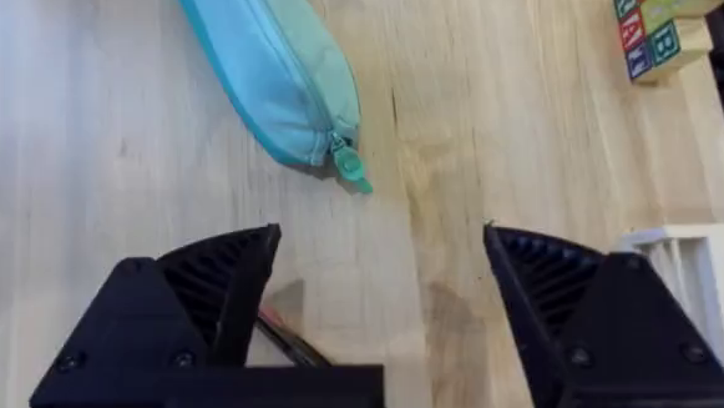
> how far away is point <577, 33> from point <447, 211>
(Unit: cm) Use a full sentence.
The estimated distance from point <577, 33> to point <447, 211> is 21.6 cm.
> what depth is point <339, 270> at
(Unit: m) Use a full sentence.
Seen from the camera, point <339, 270> lies at a depth of 0.349 m.
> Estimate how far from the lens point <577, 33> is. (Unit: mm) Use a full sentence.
Point <577, 33> is at a depth of 415 mm.
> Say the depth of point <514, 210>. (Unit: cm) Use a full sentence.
From the lens, point <514, 210> is about 37.5 cm away.
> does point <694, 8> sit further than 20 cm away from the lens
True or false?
True
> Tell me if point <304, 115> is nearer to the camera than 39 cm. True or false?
True
